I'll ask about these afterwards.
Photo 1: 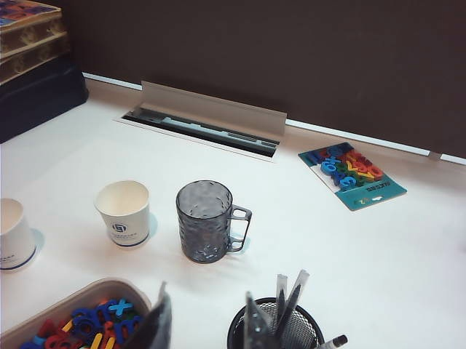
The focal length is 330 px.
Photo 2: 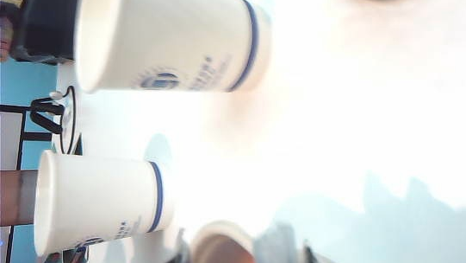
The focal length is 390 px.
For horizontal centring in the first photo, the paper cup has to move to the right.
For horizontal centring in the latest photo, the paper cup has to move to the right.
